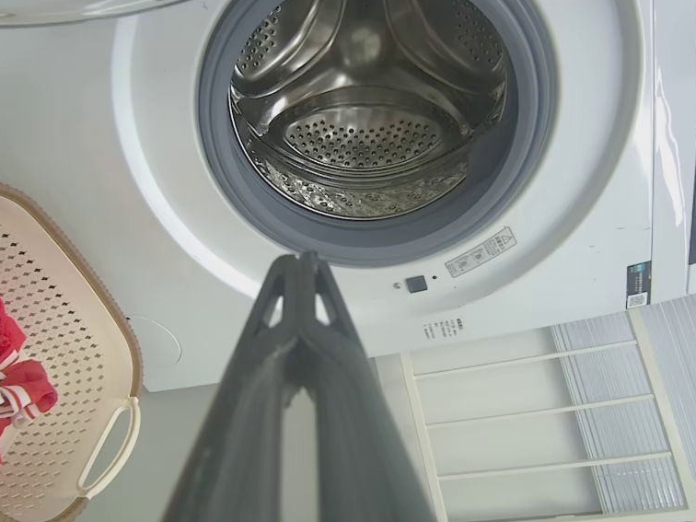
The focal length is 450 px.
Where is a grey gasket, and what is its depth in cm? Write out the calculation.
Location: (215, 105)
Edges: (221, 189), (533, 7)
Span in the image = √((533 − 221)² + (189 − 7)²) = 361 px
Actual span ≈ 34.6 cm
Distance from the camera = focal length × actual span / span in the image = 450 × 34.6 / 361 = 43.1 cm
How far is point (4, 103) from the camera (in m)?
0.462
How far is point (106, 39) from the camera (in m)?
0.411
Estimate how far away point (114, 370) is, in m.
0.549
